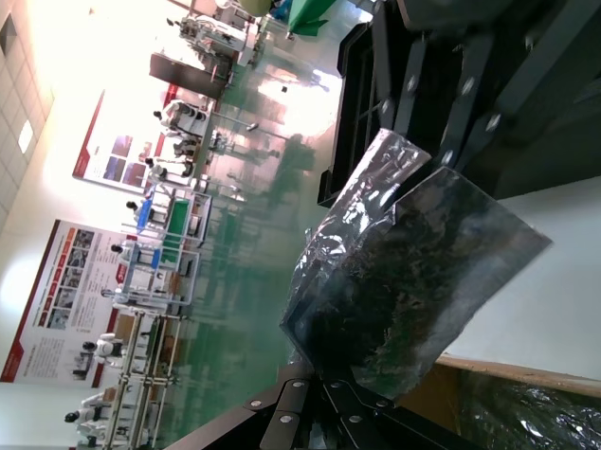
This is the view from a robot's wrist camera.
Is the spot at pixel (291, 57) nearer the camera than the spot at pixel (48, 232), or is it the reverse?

spot at pixel (291, 57)

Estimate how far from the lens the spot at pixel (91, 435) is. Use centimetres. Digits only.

556

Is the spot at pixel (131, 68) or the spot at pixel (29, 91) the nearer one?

spot at pixel (29, 91)

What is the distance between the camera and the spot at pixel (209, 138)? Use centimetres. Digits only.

463

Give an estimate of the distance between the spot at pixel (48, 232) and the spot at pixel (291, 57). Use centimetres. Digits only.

494

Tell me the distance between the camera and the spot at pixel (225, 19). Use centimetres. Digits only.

563

